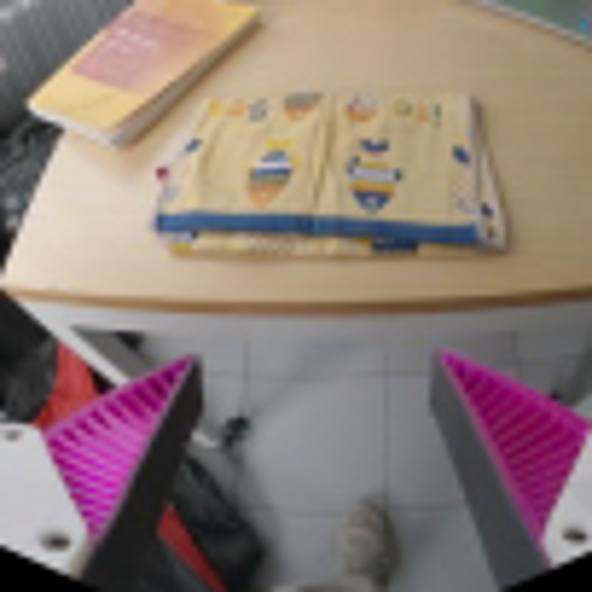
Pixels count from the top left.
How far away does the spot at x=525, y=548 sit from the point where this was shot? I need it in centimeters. It's roughly 7.5 centimeters from the lens.
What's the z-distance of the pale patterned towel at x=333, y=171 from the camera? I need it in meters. The depth is 0.396 meters.
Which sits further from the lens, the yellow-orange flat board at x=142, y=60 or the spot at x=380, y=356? The spot at x=380, y=356, by depth.
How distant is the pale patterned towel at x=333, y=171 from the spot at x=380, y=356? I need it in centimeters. About 72.8 centimeters apart.
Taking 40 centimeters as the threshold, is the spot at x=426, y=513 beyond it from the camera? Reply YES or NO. YES.
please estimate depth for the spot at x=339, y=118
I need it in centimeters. It's 42.1 centimeters away.
